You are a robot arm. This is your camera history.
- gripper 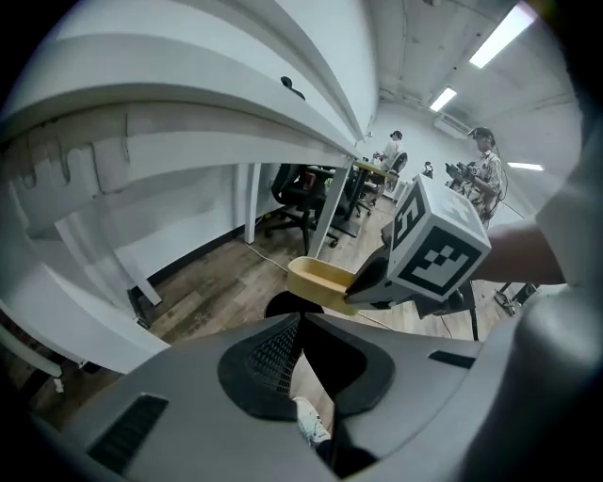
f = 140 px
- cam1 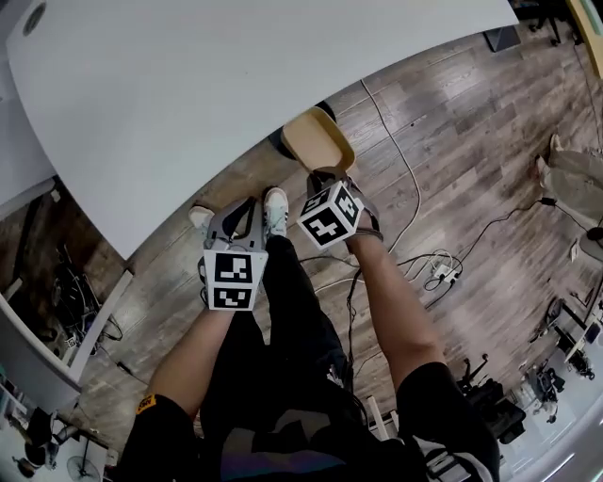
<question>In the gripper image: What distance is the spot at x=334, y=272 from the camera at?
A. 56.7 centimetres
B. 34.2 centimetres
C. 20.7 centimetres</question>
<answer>B.</answer>
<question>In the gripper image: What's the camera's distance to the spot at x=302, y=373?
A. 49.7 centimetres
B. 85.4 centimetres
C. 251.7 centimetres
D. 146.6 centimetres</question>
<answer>A.</answer>
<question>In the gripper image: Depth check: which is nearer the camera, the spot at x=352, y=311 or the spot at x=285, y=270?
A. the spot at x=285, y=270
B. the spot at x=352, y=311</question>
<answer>B.</answer>
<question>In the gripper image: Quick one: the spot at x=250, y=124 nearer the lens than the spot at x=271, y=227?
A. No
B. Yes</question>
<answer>B.</answer>
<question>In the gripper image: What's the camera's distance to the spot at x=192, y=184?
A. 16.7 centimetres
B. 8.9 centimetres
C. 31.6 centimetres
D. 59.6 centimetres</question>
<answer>D.</answer>
